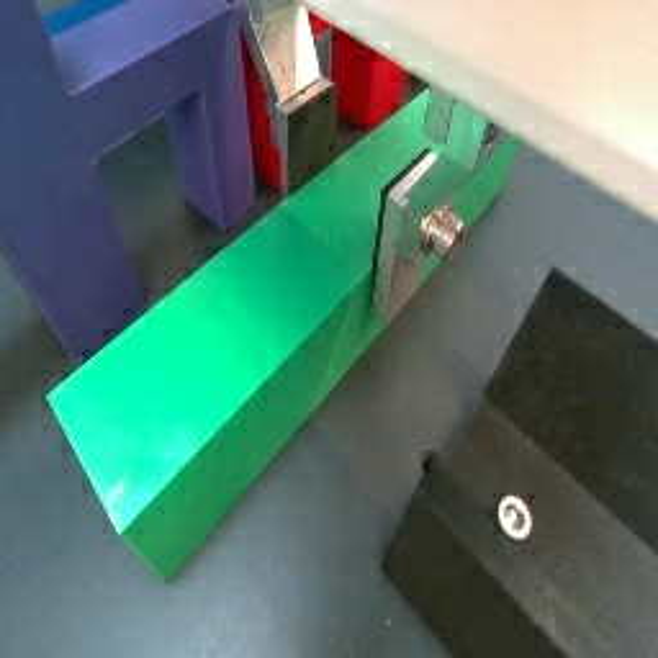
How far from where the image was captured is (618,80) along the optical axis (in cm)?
5.2

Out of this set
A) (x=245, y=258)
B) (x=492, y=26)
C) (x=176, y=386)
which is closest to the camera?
(x=492, y=26)

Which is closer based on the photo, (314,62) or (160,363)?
(160,363)

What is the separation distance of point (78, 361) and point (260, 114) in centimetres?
10.9

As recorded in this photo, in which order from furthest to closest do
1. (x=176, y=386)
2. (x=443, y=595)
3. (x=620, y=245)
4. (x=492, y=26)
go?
(x=620, y=245)
(x=176, y=386)
(x=443, y=595)
(x=492, y=26)

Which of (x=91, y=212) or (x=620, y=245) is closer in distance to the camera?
(x=91, y=212)

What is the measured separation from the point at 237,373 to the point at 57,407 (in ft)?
0.166

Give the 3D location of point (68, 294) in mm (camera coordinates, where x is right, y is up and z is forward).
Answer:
(-84, 9, 132)

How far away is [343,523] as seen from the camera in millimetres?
126

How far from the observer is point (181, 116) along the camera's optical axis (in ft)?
0.523

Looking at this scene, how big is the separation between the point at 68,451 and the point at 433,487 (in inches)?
4.67

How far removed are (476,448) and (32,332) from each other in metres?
0.167

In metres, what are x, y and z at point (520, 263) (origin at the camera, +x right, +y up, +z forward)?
(0.091, 0.023, 0.182)

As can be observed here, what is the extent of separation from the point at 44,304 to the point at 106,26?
0.231 ft

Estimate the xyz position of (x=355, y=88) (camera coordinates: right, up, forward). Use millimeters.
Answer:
(19, 100, 219)

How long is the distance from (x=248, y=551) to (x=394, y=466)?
0.051m

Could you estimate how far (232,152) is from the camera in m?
0.163

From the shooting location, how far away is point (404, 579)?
10.8 centimetres

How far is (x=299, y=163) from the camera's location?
0.159 meters

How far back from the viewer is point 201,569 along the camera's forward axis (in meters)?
0.118

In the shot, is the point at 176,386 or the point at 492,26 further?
the point at 176,386

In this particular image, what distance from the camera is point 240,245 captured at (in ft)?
0.475

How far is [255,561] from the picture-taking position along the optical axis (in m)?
0.119
